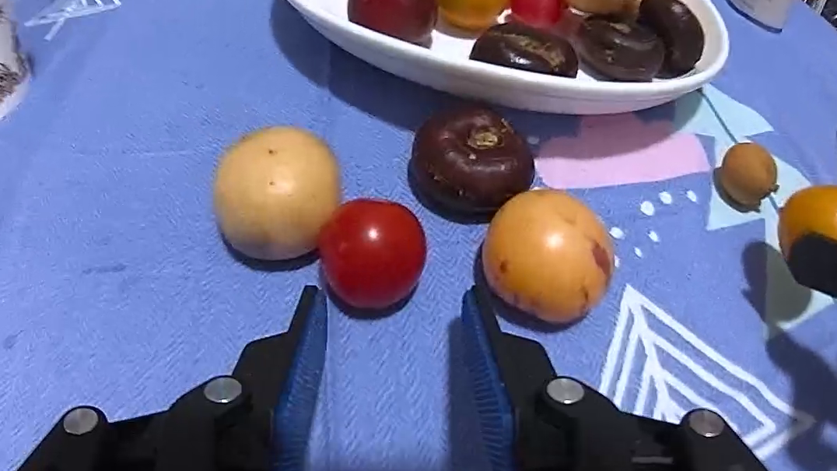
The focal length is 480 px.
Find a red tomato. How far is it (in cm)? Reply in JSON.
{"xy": [371, 253], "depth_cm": 12.5}
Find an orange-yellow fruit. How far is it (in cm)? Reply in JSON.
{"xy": [548, 254], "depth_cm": 12.2}
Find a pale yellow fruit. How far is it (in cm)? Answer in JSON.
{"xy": [276, 191], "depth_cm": 13.3}
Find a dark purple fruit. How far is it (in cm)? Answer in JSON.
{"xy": [472, 159], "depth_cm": 15.0}
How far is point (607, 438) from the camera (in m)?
0.063
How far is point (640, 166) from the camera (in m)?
0.182
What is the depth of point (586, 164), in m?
0.181
